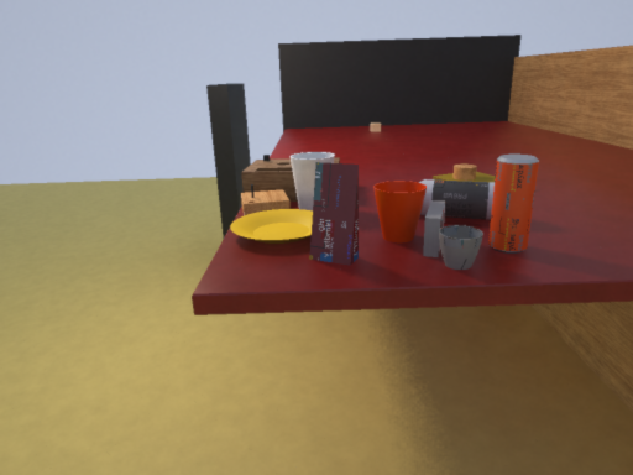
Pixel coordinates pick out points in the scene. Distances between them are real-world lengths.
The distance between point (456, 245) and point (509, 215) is 107mm.
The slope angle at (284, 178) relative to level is 88 degrees.
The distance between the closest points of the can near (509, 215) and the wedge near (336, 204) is 195mm.
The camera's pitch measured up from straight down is 70 degrees.
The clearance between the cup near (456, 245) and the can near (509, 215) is 51mm.
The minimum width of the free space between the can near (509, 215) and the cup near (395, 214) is 95mm.
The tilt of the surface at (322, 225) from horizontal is 77 degrees.
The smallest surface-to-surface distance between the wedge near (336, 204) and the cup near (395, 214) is 65mm.
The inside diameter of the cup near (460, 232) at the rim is 54mm.
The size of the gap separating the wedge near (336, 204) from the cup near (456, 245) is 109mm.
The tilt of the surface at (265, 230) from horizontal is 2 degrees.
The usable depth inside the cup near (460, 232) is 43mm.
